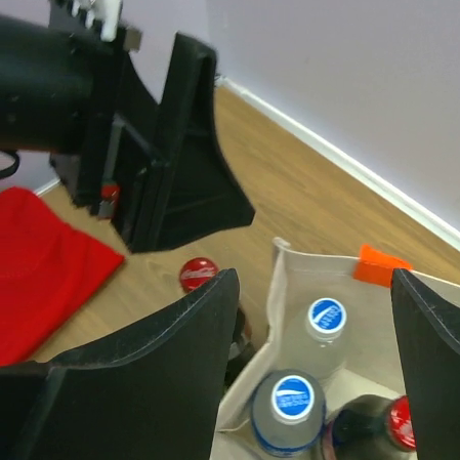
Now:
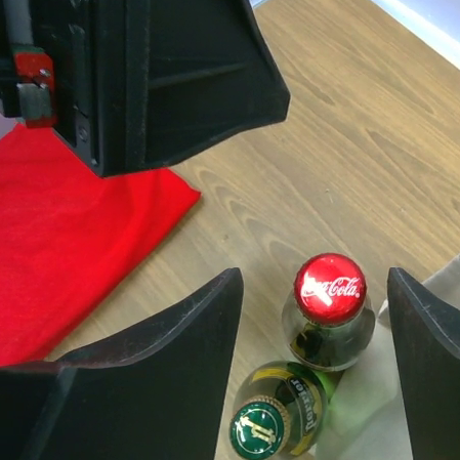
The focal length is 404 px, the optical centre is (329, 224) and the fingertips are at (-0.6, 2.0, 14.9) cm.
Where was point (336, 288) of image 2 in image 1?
[203, 274]
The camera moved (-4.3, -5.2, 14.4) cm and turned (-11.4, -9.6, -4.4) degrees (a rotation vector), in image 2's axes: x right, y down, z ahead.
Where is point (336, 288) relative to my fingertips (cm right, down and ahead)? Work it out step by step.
Same point in image 1: (203, 274)
Lens distortion: small
Without the rotation = (203, 274) rotated by (11.4, 9.6, 4.4) degrees = (274, 186)
Disparity in y = 186 − 288 = -102 px
Pixels from centre = 186 − 224 = -38 px
Depth = (focal length × move down − pixels from centre × move ahead) / disparity = (404 × (-5.2) − (-38) × 14.4) / (-102) = (-2100.8 − (-547.2)) / (-102) = -1553.6 / (-102) = 15.2 cm
Right of the camera = (x − centre x) × depth / focal length = (336 − 329) × 15.2 / 404 = 0.3 cm
Down from the camera = (y − centre y) × depth / focal length = (288 − 224) × 15.2 / 404 = 2.4 cm
From the fingertips = (right, down, depth) − fingertips = (0.3, 2.4, 15.2) − (-0.6, 2.0, 14.9) = (0.9, 0.4, 0.3) cm
Is that point where the fingertips would close? yes
